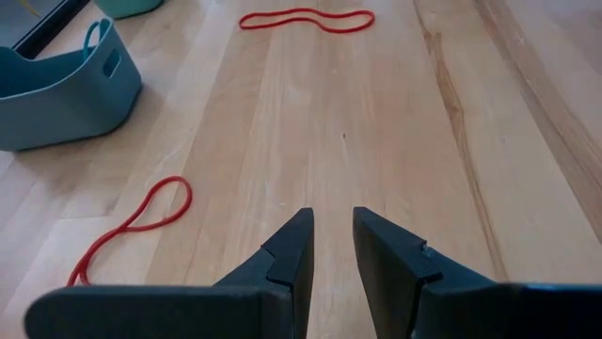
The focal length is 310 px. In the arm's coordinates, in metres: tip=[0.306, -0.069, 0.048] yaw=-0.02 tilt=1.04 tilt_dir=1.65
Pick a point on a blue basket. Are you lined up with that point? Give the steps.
Blue basket: at (68, 92)
Where the gripper would land if lowered vertically: (343, 280)
Offset right in the image ≈ -0.191 m
Offset up in the image ≈ 0.134 m
Image right, in the arm's axes = (cos(yaw), sin(yaw)) = (cos(-0.02), sin(-0.02)) = (1.000, -0.020)
Image up, in the arm's axes = (-sin(yaw), cos(yaw)) = (0.020, 1.000)
Move = offset right * image right + offset up * image up = -0.191 * (1.000, -0.020) + 0.134 * (0.020, 1.000) = (-0.188, 0.138) m
New position = tip + move = (0.306, -0.069) + (-0.188, 0.138) = (0.118, 0.069) m
Length of the move = sqrt((-0.188)^2 + 0.138^2) = 0.233 m
Lined up (within 0.02 m)? 0.233 >= 0.02, so no
